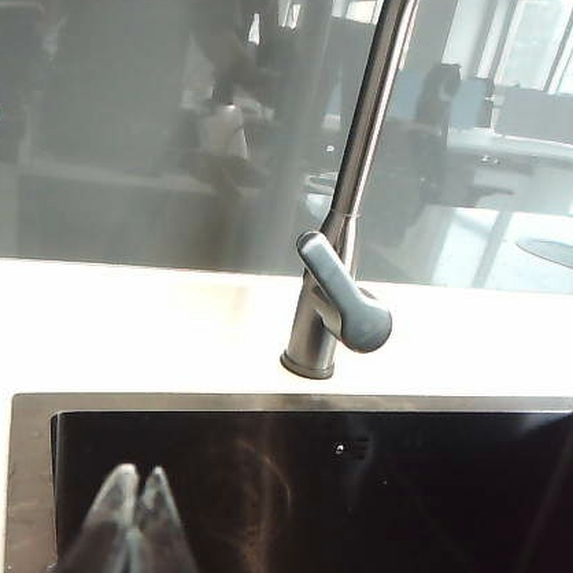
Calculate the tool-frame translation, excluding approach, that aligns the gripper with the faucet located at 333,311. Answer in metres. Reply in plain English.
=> To center the faucet located at 333,311 on the tool axis, the gripper moves 0.106 metres right and 0.190 metres down.
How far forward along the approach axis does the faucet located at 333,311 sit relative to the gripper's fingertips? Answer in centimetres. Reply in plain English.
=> The axial distance from the jaws to the faucet located at 333,311 is 32.1 centimetres.
